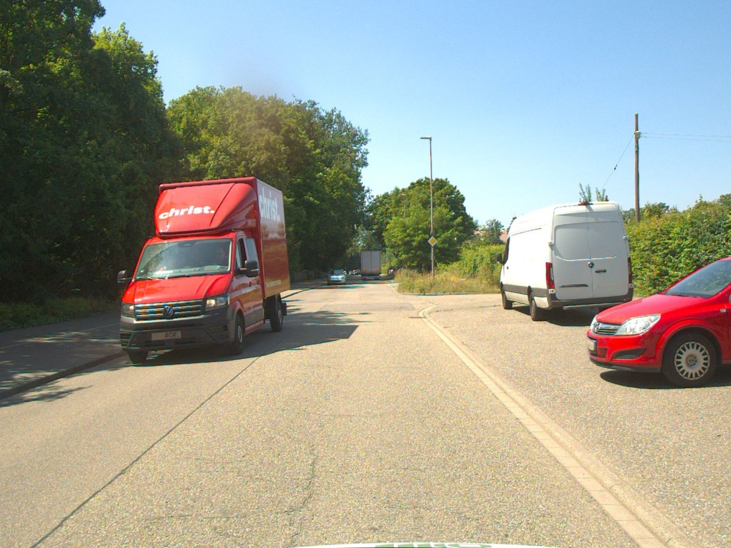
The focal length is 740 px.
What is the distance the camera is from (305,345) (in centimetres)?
1417

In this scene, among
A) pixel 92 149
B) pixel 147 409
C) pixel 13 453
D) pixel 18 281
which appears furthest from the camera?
pixel 18 281

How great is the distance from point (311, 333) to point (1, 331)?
8009mm

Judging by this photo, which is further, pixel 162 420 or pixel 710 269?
pixel 710 269

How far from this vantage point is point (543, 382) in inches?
364

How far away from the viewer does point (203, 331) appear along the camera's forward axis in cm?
1286

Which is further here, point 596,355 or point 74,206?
point 74,206

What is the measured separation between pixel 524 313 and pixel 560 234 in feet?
12.7

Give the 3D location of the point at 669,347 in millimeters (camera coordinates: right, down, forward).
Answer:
(3515, 817, 8415)

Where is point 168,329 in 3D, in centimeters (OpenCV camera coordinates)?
(-339, 90, 1289)

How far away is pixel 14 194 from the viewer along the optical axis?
2221 centimetres

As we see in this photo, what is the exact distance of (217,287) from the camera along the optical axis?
13234mm

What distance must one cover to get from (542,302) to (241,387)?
9975mm

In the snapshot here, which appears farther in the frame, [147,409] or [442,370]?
[442,370]

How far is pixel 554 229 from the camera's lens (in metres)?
16.4

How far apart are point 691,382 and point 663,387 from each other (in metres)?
0.34

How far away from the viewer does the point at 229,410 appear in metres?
7.93

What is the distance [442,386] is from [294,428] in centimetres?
288

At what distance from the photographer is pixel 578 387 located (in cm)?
877

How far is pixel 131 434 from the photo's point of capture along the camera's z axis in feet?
22.7

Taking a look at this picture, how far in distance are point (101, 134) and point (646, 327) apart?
75.3 ft

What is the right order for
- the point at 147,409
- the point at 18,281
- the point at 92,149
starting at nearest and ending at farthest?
1. the point at 147,409
2. the point at 92,149
3. the point at 18,281

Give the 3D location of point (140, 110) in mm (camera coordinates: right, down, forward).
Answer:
(-9296, -6434, 30786)
